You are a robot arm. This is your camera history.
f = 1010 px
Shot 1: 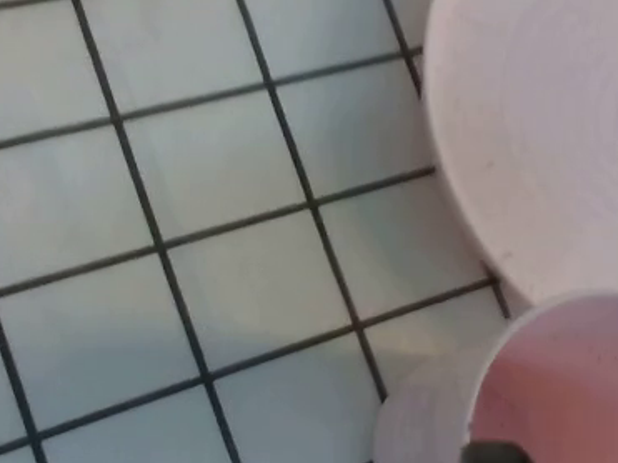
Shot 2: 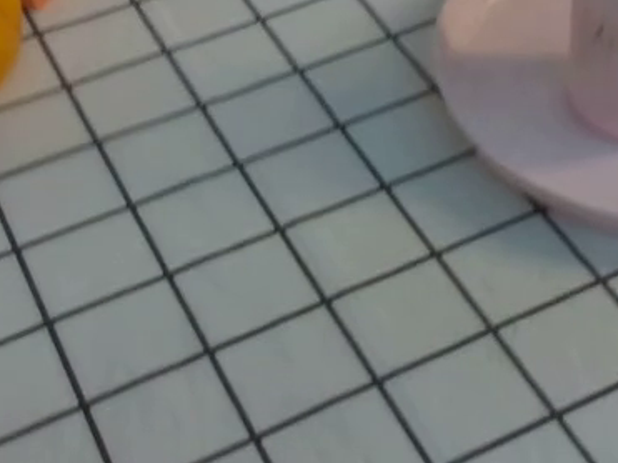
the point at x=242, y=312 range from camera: 37.9 cm
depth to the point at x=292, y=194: 41.4 cm
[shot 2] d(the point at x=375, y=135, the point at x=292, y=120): 3.7 cm
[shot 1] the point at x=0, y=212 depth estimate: 27.8 cm
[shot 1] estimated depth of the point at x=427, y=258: 31.1 cm
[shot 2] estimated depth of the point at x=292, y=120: 44.0 cm
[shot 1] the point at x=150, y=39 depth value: 30.3 cm
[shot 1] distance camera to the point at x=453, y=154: 31.3 cm
